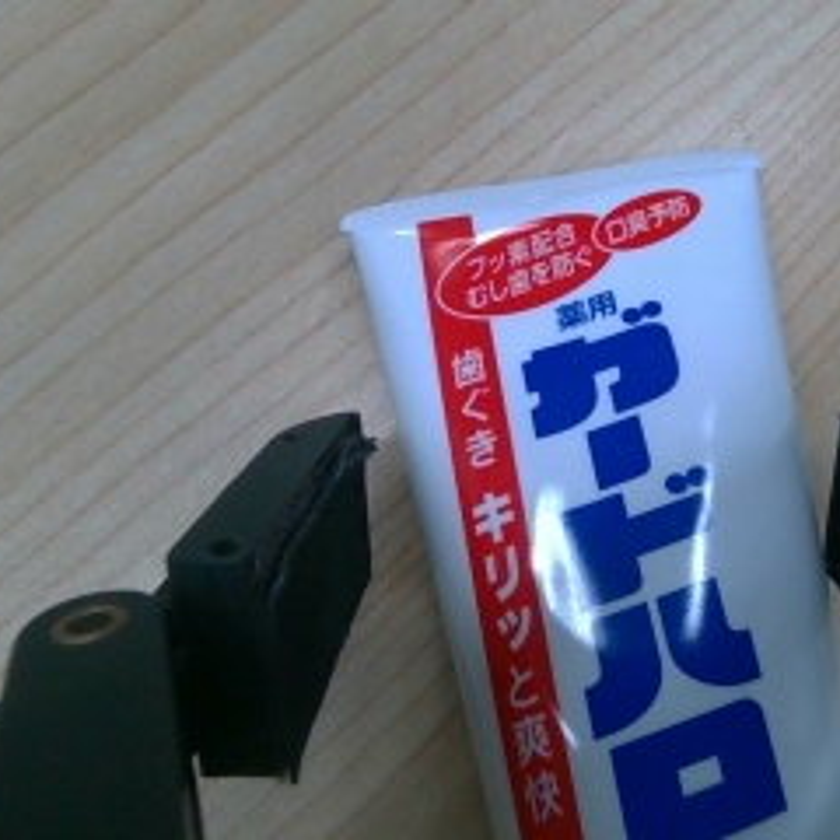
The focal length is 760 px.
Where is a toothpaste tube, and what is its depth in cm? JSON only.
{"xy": [568, 292], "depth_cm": 9.9}
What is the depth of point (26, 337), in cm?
11.4
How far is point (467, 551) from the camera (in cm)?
9.1
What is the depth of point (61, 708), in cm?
5.4
